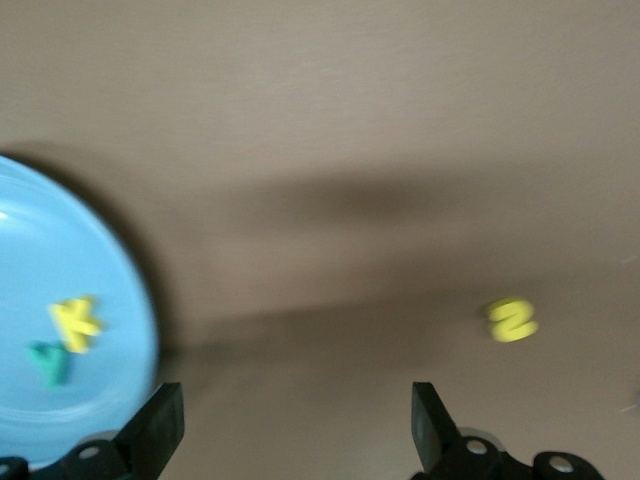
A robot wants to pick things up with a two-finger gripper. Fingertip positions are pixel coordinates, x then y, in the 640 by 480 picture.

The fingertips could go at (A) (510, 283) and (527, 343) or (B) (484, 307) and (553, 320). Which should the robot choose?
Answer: A

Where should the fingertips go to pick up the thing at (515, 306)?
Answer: [[473, 328], [546, 305]]

